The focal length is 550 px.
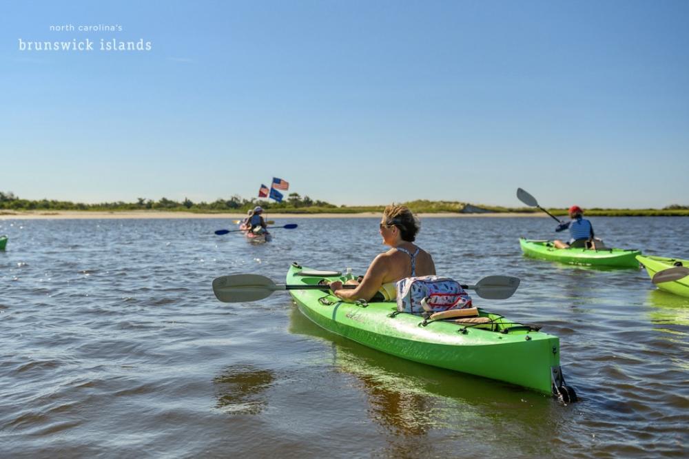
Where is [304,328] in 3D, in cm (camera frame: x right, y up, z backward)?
(-55, -135, -757)

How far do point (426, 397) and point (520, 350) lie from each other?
89cm

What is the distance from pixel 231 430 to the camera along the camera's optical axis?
405 centimetres

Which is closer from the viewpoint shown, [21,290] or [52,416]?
[52,416]

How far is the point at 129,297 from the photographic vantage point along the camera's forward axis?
9805mm

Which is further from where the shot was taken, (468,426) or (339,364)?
(339,364)

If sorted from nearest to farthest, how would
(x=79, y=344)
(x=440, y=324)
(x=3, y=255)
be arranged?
(x=440, y=324) < (x=79, y=344) < (x=3, y=255)

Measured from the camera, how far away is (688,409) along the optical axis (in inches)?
172

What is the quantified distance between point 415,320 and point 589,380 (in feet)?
5.53

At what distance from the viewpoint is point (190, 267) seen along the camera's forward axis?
14.8 meters

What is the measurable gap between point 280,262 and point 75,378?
1093 centimetres

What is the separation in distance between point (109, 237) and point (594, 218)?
67.7 m

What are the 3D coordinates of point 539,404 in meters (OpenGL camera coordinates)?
(1.55, -1.40, -4.43)

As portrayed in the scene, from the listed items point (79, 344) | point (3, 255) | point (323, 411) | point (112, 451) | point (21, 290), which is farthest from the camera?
point (3, 255)

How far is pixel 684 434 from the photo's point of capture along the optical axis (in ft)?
12.8

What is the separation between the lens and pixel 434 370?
539 cm

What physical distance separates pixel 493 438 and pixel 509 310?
198 inches

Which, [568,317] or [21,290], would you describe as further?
[21,290]

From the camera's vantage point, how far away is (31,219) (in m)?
63.4

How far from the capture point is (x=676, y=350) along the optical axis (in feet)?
20.1

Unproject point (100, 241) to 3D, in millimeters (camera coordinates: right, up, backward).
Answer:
(-11573, -573, -26359)

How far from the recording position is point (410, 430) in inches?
157

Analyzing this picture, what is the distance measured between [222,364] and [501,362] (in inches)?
111
